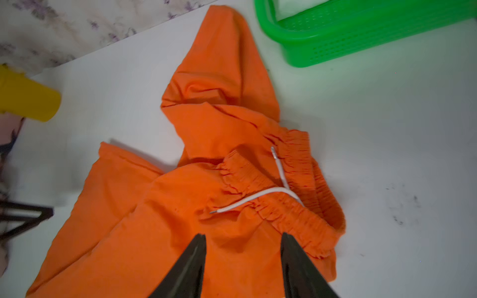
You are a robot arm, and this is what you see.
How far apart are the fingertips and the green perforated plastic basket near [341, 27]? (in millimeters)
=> 238 mm
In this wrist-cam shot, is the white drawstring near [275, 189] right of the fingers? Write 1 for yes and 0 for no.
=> 1
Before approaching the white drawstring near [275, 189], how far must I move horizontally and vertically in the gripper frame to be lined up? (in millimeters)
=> right by 44 mm, down by 45 mm
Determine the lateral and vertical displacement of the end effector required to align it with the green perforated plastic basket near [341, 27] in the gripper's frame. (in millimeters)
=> right by 118 mm, up by 118 mm
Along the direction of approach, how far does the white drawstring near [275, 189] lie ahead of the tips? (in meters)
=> 0.098 m
